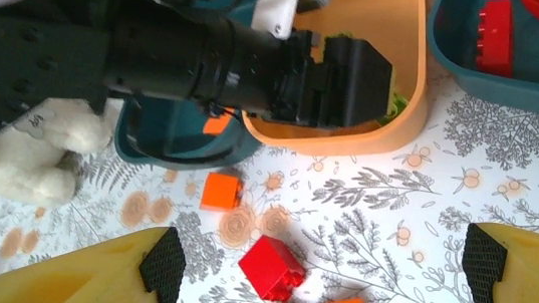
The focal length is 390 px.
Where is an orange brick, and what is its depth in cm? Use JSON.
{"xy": [221, 194], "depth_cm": 37.6}
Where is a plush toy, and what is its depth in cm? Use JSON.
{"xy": [31, 146], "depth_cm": 46.4}
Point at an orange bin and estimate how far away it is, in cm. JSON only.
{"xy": [377, 6], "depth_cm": 42.2}
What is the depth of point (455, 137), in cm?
32.4
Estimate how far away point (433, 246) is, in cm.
29.3
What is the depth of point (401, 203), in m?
0.32
